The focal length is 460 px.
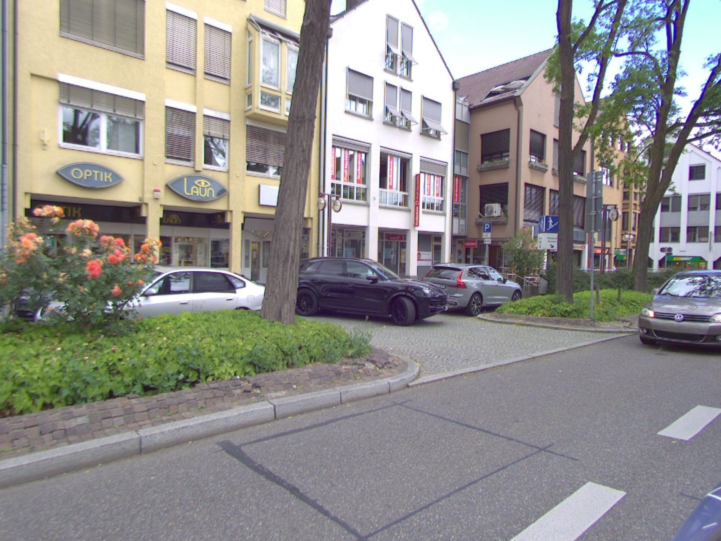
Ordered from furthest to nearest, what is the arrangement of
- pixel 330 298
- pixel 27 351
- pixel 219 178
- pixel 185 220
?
pixel 185 220, pixel 219 178, pixel 330 298, pixel 27 351

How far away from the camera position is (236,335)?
5.72 meters

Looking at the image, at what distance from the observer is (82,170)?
14663 mm

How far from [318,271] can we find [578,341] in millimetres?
6929

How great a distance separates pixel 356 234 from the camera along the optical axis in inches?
964

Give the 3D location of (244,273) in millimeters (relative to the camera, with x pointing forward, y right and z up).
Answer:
(10198, -2585, -73)

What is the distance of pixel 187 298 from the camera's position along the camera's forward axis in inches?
353

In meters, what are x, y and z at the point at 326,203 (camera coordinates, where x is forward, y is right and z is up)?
(21.38, -1.60, 3.00)

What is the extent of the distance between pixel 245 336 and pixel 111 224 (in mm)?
14668

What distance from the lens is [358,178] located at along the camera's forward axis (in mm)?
22947

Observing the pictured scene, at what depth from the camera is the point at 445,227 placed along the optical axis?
90.2 feet

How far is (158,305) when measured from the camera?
8616mm

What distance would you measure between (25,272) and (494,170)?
1112 inches

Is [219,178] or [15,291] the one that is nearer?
[15,291]

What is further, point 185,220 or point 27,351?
point 185,220

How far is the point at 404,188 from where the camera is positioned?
2613 cm

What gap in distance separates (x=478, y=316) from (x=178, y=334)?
10.4 m

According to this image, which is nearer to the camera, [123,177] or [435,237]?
[123,177]

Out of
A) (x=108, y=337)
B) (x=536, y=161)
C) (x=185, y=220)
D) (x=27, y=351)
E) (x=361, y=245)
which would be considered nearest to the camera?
(x=27, y=351)

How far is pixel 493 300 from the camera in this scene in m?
15.9

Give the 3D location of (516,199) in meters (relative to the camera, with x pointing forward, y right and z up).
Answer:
(28.48, 9.59, 4.19)

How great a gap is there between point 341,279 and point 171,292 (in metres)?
4.55

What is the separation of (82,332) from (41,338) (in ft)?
1.30
